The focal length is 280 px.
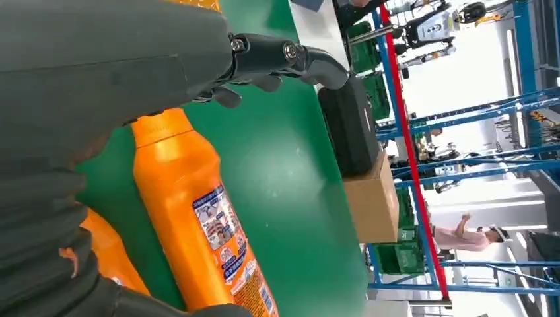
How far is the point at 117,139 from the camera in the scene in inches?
10.05

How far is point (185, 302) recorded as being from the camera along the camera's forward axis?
0.265 metres

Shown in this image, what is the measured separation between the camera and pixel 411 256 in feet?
8.635

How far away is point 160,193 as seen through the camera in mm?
242

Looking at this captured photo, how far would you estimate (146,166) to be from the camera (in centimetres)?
24.4

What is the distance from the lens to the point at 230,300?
25.9 centimetres
